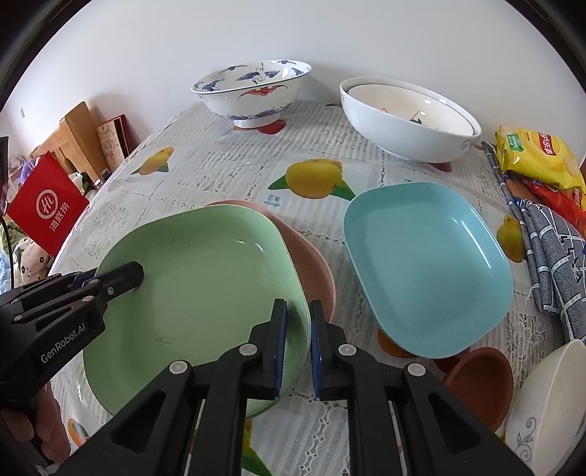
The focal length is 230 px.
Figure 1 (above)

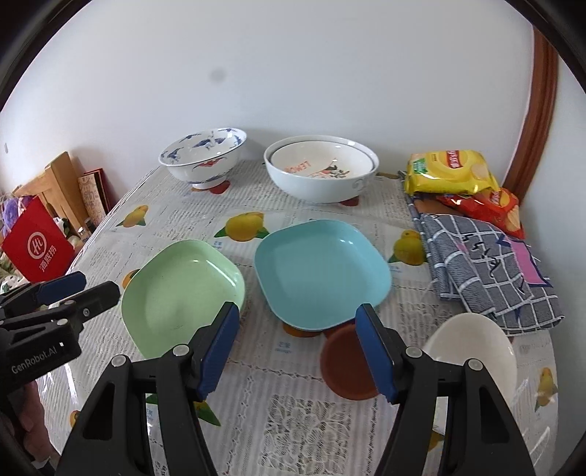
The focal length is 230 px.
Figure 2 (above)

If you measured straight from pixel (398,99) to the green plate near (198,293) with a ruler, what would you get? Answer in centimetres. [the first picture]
Approx. 38.1 centimeters
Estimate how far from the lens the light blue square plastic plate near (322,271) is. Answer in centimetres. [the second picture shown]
Approx. 27.2 centimeters
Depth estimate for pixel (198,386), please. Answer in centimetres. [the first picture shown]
Approx. 6.0 centimeters
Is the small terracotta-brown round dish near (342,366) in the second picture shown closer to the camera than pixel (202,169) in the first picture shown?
Yes
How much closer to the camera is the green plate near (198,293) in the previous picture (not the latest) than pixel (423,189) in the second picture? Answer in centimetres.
20.7 centimeters
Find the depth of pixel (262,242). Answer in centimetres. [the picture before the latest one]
Approx. 15.6 centimeters
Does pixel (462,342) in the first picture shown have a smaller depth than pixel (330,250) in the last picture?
Yes
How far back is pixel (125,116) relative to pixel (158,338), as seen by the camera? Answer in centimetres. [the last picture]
Approx. 21.1 centimeters
